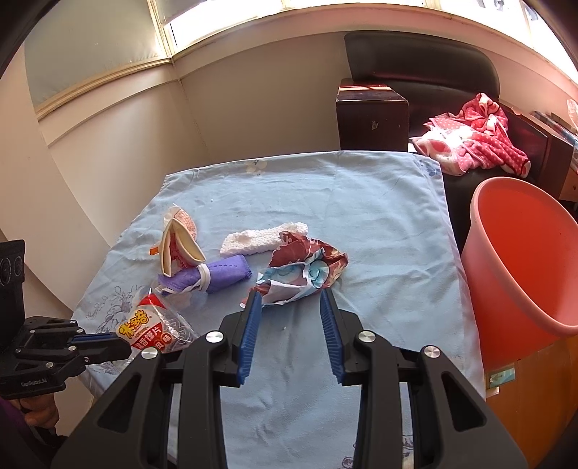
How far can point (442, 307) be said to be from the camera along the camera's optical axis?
14.4 centimetres

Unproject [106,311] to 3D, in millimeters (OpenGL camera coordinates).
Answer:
(-261, -106, -225)

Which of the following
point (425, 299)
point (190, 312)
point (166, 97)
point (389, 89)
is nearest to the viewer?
point (425, 299)

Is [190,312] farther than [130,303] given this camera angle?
No

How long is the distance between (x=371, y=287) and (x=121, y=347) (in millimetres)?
216

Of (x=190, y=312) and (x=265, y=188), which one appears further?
(x=265, y=188)

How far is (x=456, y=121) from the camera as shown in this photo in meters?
0.59

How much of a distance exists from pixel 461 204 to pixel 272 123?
1111 mm

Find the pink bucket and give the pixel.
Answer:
(520, 260)

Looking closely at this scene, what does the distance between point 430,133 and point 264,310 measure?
75.1cm

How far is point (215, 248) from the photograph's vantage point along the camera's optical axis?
0.889ft

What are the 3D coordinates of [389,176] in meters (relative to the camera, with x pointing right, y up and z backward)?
(0.145, 0.090, -0.291)

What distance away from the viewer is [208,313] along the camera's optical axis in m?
0.20

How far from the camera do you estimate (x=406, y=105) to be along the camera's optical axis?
40.8 cm

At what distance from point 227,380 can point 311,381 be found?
0.330 ft

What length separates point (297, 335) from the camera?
0.17 meters

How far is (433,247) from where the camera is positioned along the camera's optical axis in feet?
0.62

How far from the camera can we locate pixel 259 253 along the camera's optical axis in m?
0.25
